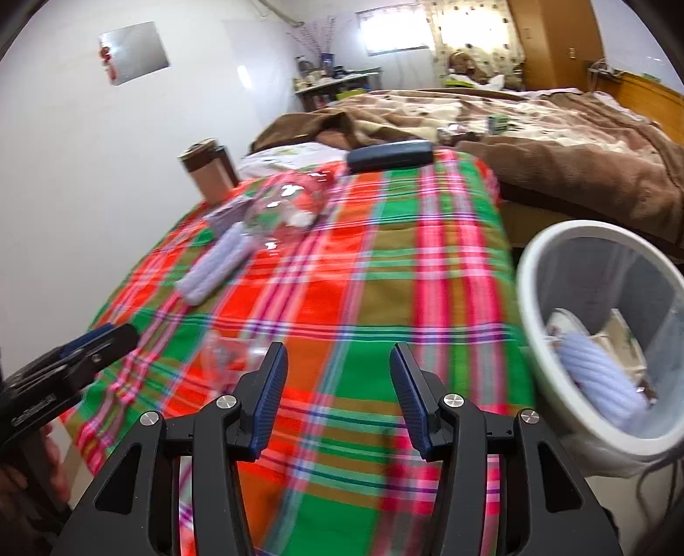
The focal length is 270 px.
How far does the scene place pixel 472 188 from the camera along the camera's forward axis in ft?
0.944

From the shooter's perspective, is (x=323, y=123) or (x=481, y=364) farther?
(x=323, y=123)

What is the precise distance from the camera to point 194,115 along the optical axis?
1.169 meters

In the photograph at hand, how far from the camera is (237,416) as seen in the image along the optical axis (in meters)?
0.071

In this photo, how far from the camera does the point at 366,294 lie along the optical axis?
0.678 ft

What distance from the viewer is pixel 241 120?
151.2 cm

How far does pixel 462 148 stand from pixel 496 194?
0.566 feet

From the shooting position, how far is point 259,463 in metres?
0.126

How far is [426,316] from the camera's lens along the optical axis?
0.583 feet

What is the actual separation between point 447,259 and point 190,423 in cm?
20.4

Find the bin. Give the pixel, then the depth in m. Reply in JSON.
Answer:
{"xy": [544, 339], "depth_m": 0.132}

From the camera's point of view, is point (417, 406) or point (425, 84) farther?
point (425, 84)

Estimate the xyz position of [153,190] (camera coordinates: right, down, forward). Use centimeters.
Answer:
(-92.9, -43.9, 104.4)

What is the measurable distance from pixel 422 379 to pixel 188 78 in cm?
178.4

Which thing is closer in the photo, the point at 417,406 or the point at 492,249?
the point at 417,406

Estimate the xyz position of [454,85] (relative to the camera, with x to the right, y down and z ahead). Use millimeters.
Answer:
(971, -1652, 1717)

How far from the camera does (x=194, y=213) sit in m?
0.506

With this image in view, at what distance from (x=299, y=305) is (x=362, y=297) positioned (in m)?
0.053
